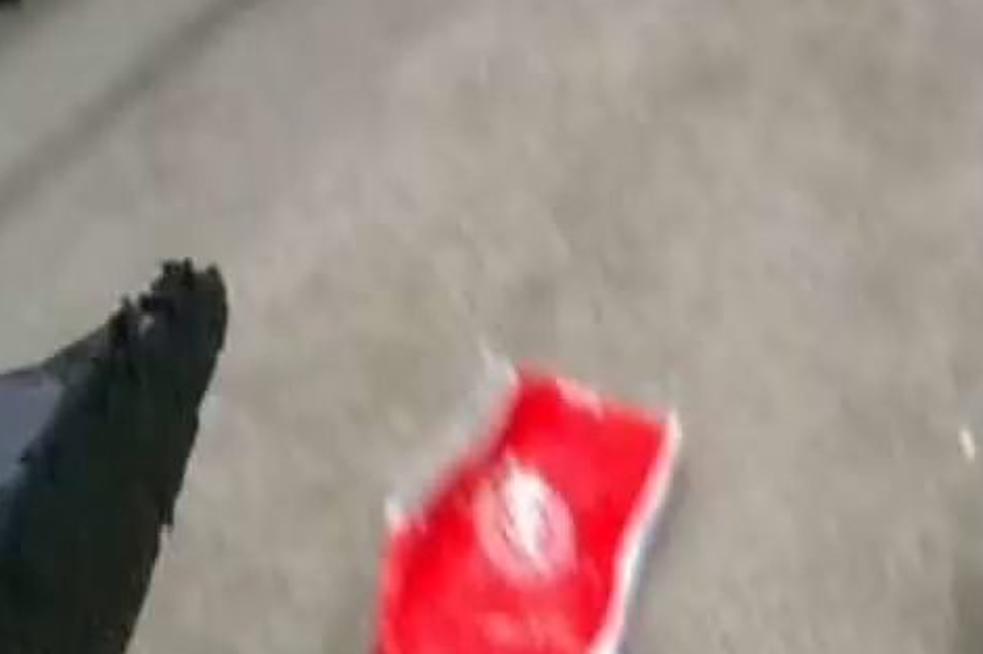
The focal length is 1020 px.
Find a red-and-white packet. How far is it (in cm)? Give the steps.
Pixel: (511, 565)
Edges: (382, 554), (621, 631)
Span in the image = √((621 - 382)² + (631 - 554)²) = 251 px
True span ≈ 9.5 cm
Depth = focal length · true span / span in the image = 1020 · 9.5 / 251 = 38.6 cm
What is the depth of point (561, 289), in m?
0.56
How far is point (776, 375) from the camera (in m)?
0.51
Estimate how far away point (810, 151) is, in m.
0.63
